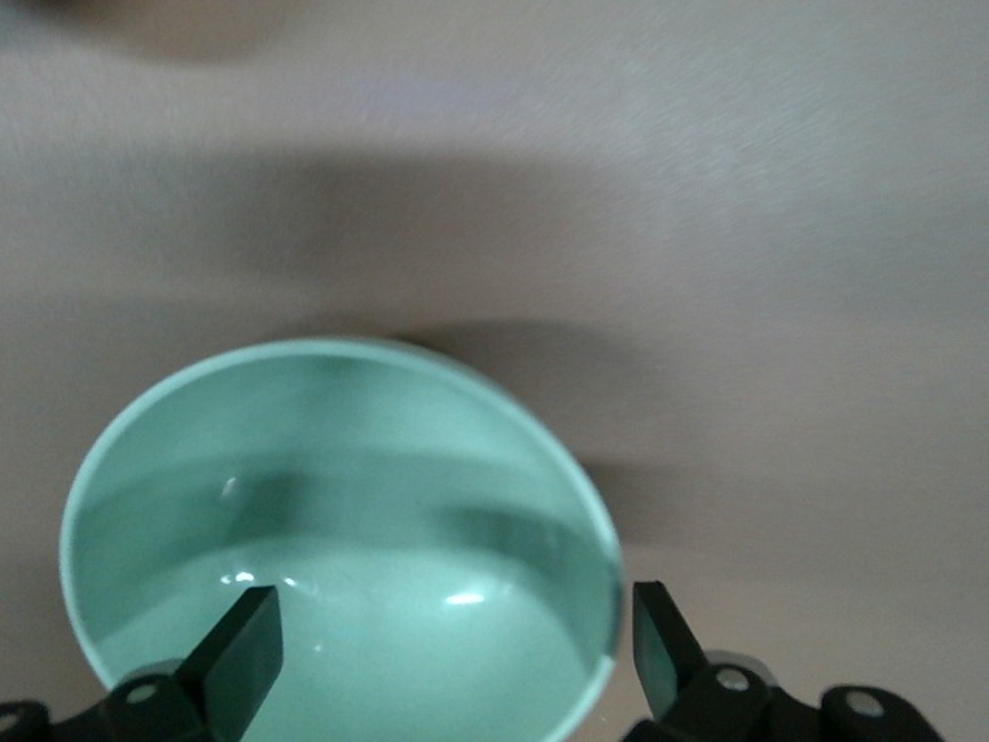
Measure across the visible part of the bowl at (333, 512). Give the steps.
Real size: about 14.2 cm
Opposite edges: (61, 541), (617, 541)
Size in the image = 617 - 61 = 556 px
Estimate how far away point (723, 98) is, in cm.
15.0
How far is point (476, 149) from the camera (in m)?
0.16
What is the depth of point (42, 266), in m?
0.17
